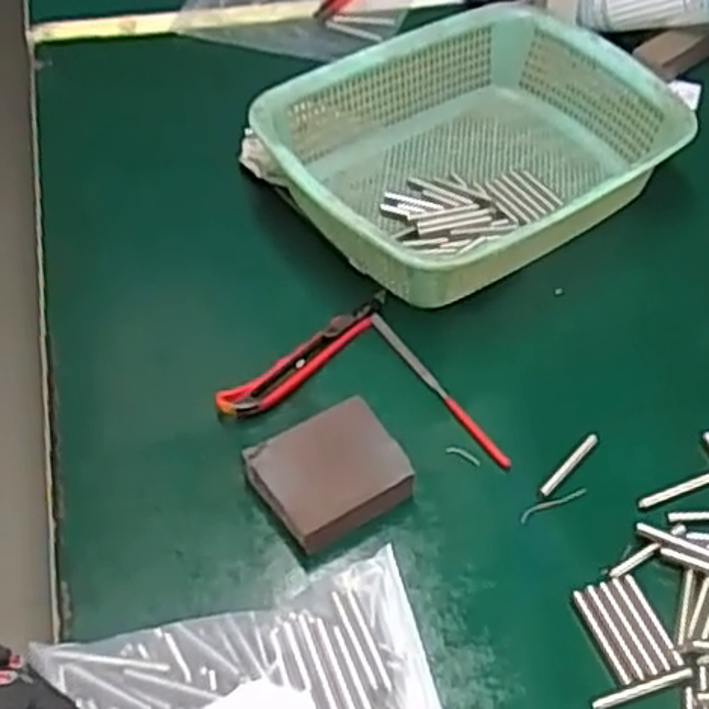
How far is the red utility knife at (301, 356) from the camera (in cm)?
64.3
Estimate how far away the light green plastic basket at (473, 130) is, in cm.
74.1
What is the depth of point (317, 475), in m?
0.56
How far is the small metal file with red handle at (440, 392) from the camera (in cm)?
63.6
